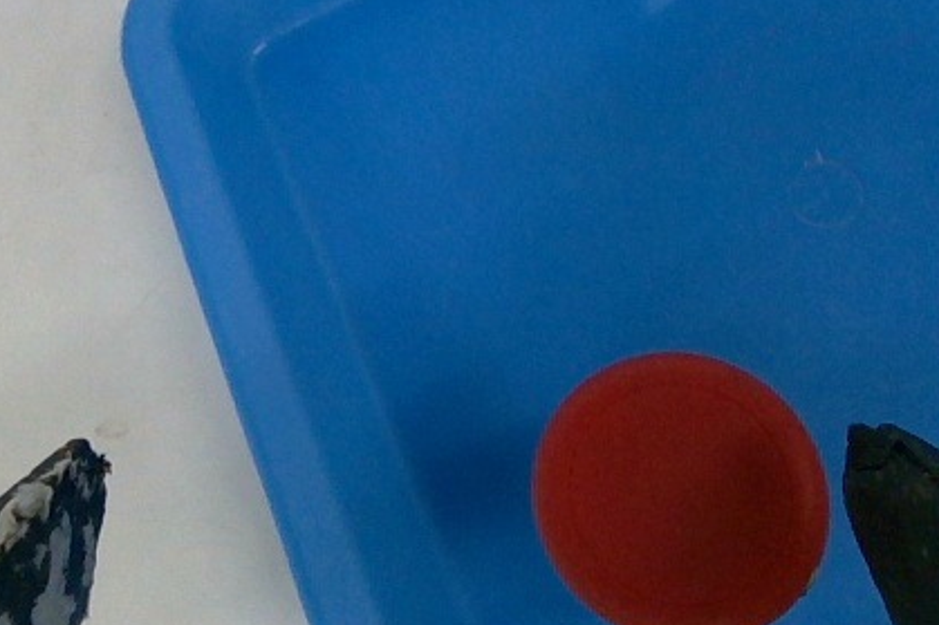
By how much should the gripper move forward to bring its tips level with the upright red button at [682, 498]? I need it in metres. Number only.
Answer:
0.008
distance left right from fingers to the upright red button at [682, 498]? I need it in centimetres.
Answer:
2.6 to the right
